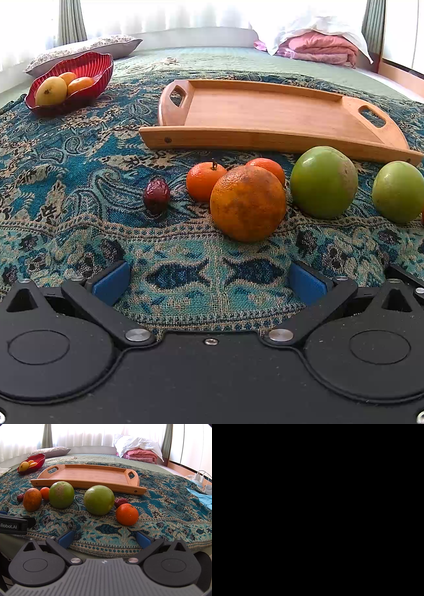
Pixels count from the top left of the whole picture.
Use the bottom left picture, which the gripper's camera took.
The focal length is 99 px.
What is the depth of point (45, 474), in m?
0.32
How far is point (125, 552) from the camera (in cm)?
12.3
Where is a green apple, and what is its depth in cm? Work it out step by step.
Pixel: (98, 500)
Edge pixels: (83, 497), (114, 503)
Apparent size = √((114 − 83)² + (503 − 497)²) = 32 px
Actual size ≈ 5.7 cm
Distance = focal length × actual size ÷ apparent size = 99 × 5.7 ÷ 32 = 17.6 cm
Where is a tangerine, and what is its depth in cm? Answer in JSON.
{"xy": [127, 514], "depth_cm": 15.9}
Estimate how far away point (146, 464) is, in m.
1.00
